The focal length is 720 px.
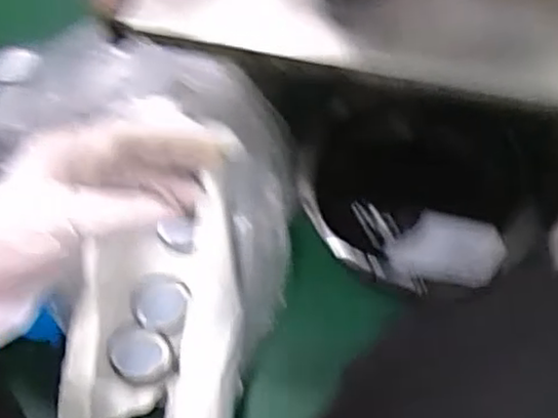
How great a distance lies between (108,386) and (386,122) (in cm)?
43.4

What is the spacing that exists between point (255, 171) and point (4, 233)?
21.00 inches

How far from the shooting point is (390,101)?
84.9cm

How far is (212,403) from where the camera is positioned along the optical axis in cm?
70.4

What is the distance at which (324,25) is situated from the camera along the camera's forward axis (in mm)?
621

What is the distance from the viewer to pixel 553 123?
2.630 feet

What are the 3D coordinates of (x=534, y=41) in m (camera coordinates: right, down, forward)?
(0.212, -0.139, 0.594)

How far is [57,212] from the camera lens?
0.322 metres

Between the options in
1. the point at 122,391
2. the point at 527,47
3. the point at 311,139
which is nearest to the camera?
the point at 527,47

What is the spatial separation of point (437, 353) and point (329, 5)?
336 mm

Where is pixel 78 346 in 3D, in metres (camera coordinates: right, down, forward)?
(-0.187, 0.129, 0.678)

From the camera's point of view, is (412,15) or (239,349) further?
(239,349)

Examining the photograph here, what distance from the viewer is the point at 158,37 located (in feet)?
2.038

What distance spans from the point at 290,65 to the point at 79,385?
1.181 feet

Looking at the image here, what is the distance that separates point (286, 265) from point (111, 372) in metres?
0.226

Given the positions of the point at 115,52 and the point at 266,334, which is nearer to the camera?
the point at 266,334

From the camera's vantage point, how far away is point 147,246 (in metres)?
0.807

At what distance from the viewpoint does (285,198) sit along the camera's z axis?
33.16 inches

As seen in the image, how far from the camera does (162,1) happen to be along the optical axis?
65.1 cm

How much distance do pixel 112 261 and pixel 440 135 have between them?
0.406m

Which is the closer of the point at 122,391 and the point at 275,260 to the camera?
the point at 122,391

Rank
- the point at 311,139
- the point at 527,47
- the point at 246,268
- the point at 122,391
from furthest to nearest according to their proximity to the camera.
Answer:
the point at 311,139
the point at 246,268
the point at 122,391
the point at 527,47

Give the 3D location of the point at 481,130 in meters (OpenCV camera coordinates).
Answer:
(0.236, -0.092, 0.837)
